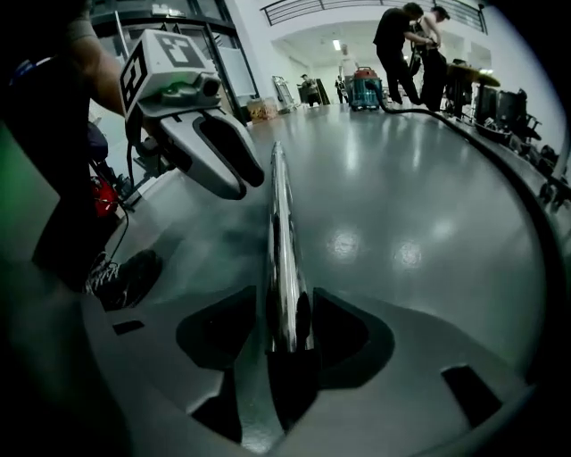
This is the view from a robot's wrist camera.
| farther target (the surface at (245, 113), the surface at (229, 102)) | The surface at (245, 113) |
| the surface at (271, 112) distance from viewpoint | 8.2ft |
| lens-to-surface at (279, 99) distance | 9.6ft |
